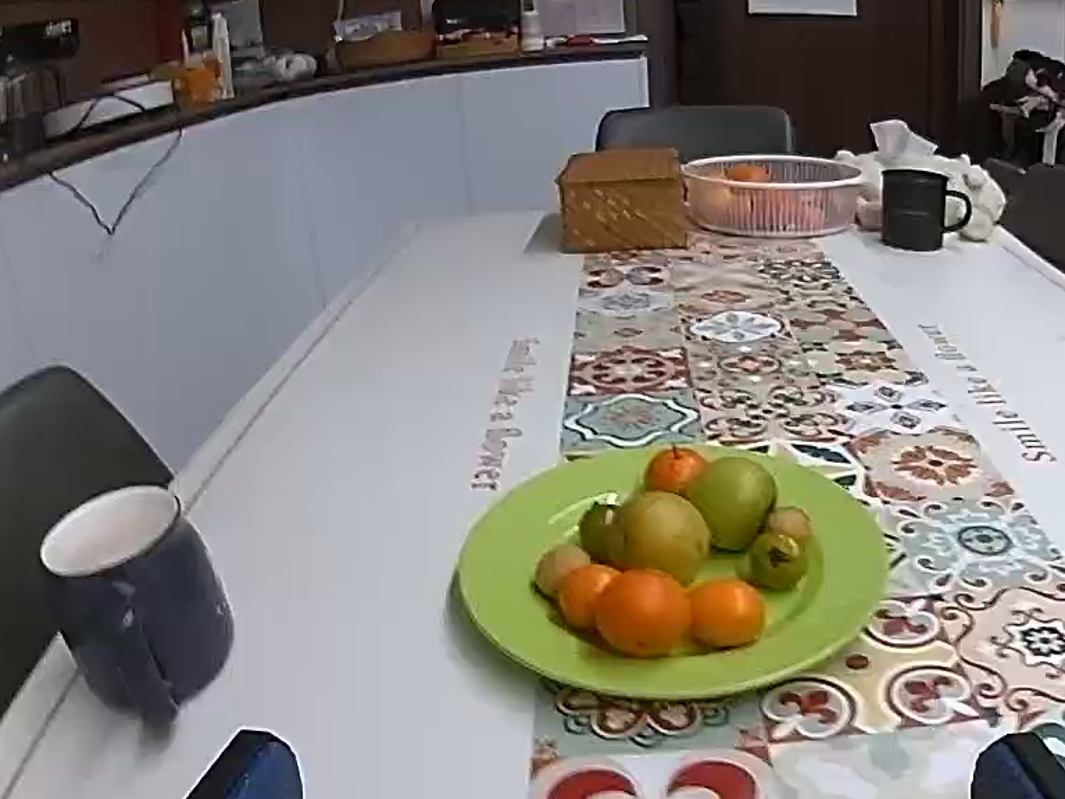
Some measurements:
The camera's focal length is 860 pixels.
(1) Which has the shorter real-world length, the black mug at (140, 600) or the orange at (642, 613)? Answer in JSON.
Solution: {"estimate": "orange"}
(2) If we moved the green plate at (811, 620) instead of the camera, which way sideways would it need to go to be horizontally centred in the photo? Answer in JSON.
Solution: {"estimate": "left"}
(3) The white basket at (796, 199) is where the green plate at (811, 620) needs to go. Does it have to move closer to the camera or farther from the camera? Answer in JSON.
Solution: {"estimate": "farther"}
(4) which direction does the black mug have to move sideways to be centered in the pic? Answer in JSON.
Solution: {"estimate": "right"}
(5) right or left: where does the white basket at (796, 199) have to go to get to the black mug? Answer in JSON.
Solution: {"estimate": "left"}
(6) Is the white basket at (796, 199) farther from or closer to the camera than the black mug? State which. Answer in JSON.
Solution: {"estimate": "farther"}
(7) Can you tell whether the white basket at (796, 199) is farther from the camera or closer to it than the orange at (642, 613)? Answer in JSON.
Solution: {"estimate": "farther"}
